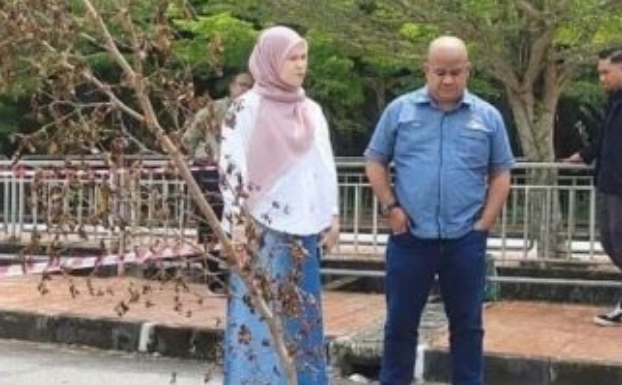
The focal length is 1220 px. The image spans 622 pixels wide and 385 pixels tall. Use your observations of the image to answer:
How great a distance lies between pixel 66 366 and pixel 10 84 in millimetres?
5043

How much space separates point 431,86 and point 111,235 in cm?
311

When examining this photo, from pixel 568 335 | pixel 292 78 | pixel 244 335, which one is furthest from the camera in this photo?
pixel 568 335

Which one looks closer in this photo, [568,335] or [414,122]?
[414,122]

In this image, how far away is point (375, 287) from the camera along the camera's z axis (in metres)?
10.1

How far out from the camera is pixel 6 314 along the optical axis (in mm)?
8708

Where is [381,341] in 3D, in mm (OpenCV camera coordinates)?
(423, 891, 7279)

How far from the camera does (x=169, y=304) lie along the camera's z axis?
30.0 ft

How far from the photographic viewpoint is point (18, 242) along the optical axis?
39.2 feet

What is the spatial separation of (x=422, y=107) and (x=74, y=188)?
323 cm

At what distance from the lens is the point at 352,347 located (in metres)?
7.20

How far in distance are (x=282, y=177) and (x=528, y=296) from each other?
192 inches

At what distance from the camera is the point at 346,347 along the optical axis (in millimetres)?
7210

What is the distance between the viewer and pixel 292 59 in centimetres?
498

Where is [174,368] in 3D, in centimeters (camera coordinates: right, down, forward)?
(-81, 105, 734)

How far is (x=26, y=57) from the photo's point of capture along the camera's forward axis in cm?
249

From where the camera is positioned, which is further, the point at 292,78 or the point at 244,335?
the point at 292,78

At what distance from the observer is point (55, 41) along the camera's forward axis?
101 inches

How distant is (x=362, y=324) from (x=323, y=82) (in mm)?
9577

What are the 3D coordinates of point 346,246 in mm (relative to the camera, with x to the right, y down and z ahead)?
(308, 463, 10438)

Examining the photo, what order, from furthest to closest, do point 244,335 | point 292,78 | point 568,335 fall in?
point 568,335 → point 292,78 → point 244,335

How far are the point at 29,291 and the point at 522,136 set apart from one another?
4.45 meters
